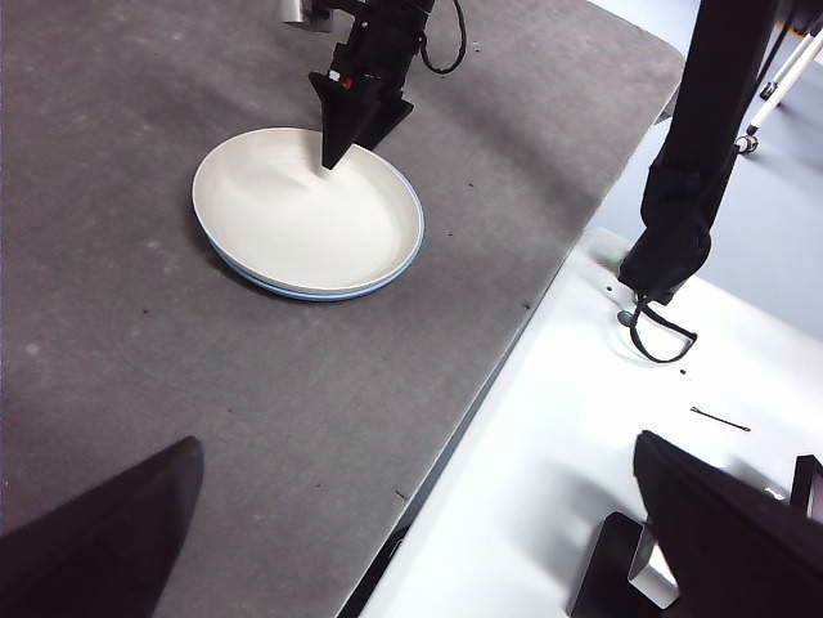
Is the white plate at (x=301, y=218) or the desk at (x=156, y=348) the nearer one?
The desk
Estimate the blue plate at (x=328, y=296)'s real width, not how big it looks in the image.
20.8 centimetres
